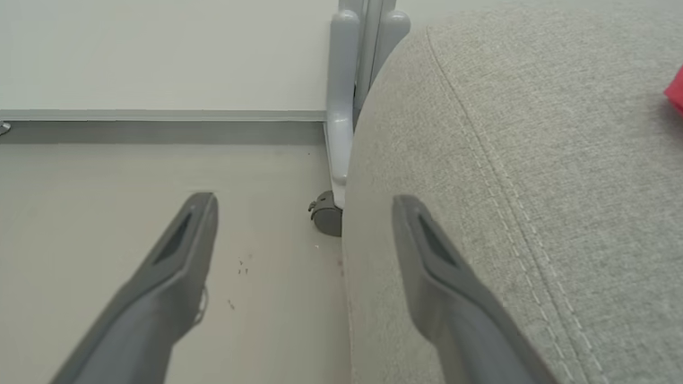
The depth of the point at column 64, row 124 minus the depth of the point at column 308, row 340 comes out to 24.6 centimetres.
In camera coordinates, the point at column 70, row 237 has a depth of 55.7 centimetres.
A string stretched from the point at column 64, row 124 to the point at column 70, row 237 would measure 28.9 centimetres.
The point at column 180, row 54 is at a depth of 60.3 centimetres.
